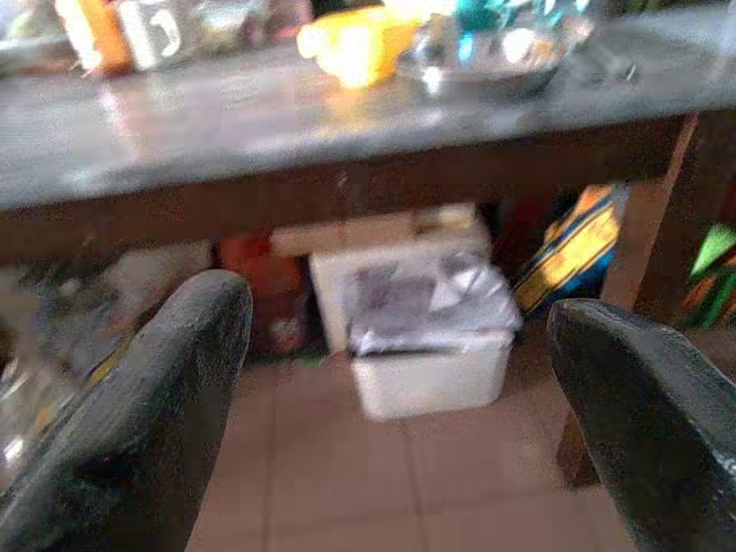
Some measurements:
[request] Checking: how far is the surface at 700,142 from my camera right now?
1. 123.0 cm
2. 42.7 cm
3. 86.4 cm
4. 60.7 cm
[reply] 2
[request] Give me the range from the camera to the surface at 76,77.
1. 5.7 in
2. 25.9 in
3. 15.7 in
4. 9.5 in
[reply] 2
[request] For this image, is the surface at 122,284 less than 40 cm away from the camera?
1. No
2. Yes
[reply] 1
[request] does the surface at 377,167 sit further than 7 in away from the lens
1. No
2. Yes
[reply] 2
